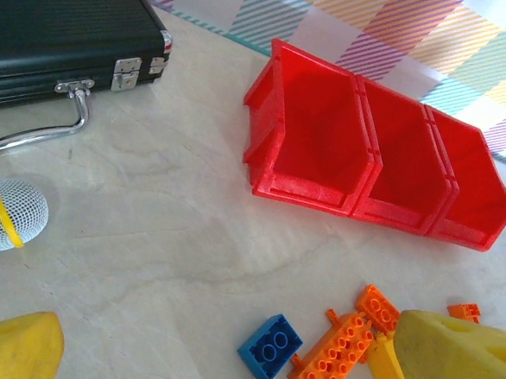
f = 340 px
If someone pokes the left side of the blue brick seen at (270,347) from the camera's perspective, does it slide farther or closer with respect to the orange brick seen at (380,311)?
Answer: closer
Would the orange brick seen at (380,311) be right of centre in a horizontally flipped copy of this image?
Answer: no
